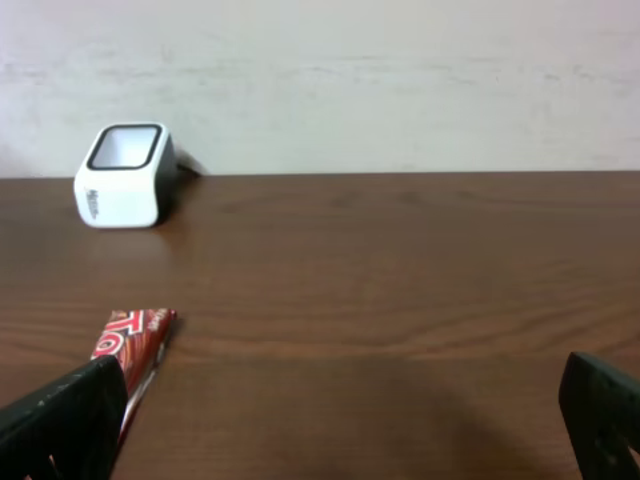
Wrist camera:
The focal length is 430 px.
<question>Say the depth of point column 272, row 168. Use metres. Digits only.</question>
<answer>0.603</answer>
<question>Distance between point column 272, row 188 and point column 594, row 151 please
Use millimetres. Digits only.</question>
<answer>438</answer>
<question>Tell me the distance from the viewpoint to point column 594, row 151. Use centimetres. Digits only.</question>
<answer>57.0</answer>
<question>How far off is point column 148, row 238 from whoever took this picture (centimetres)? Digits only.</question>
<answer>47.3</answer>
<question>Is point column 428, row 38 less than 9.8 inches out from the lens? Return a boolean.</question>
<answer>false</answer>
